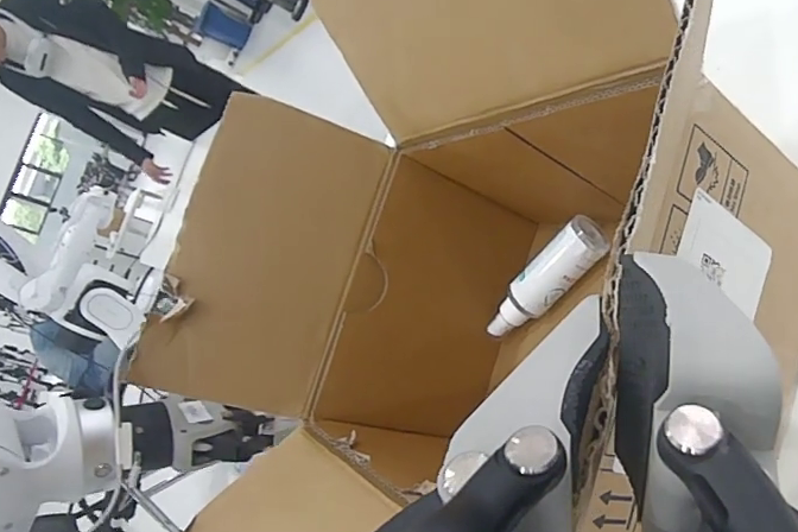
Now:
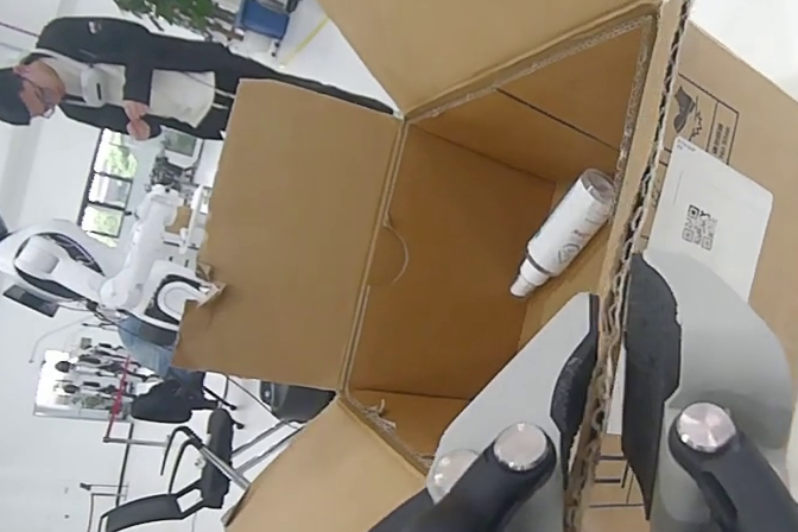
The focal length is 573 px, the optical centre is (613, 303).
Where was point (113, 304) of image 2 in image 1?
[31, 306]
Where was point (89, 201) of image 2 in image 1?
[12, 193]
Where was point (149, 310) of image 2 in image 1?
[69, 315]
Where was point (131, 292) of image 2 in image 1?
[53, 295]
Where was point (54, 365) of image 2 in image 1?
out of view
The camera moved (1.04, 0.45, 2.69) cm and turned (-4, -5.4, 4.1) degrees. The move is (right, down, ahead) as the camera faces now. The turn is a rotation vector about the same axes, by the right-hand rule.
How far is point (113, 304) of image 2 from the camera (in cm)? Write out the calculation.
Same point in image 1: (31, 306)
Lens distortion: too large to triangulate
Depth by eye ≈ 179.7 cm
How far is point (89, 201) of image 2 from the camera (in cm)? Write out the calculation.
Same point in image 1: (12, 193)
Lens distortion: too large to triangulate
Depth by eye ≈ 492.5 cm
